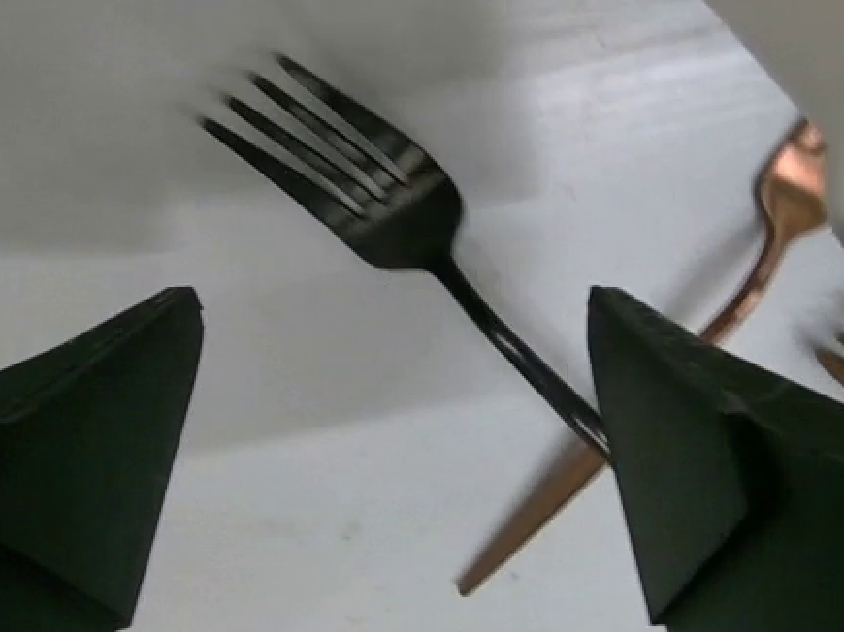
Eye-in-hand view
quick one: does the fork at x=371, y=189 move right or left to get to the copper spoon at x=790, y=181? Right.
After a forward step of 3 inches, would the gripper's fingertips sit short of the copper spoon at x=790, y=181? Nope.
